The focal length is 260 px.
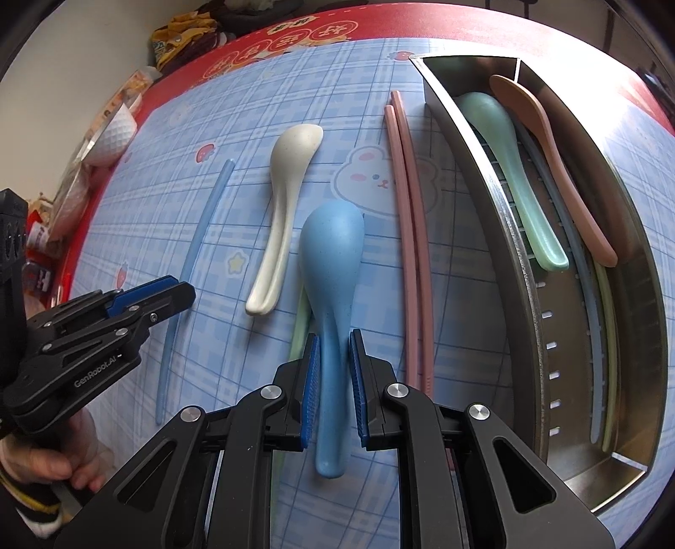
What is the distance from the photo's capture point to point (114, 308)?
12.5 cm

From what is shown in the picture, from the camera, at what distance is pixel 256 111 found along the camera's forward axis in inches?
8.35

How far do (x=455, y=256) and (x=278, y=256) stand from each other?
0.097 metres

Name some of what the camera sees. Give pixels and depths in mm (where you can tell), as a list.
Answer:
- steel tray [544,320]
- white spoon [284,202]: 154 mm
- green chopstick [301,320]: 138 mm
- green spoon [512,178]: 117 mm
- brown spoon [556,168]
- blue spoon [331,270]: 121 mm

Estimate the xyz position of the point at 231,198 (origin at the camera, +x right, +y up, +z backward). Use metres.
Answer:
(-0.078, 0.063, -0.183)

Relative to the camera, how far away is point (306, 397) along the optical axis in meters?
0.079

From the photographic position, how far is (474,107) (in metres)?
0.123

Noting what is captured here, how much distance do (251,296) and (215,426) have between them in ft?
0.258

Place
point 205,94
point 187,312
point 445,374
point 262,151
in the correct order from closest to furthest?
point 445,374 < point 187,312 < point 262,151 < point 205,94

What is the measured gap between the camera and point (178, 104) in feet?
1.010

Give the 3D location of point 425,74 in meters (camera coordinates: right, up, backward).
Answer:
(0.056, 0.123, -0.113)

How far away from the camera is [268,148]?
187 mm

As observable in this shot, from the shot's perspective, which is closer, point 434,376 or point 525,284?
point 525,284

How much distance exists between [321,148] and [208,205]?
102 millimetres

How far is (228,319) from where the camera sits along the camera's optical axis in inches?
6.07

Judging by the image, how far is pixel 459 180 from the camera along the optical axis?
0.435 feet

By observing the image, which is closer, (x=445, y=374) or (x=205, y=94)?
(x=445, y=374)

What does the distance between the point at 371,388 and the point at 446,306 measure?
0.061 m
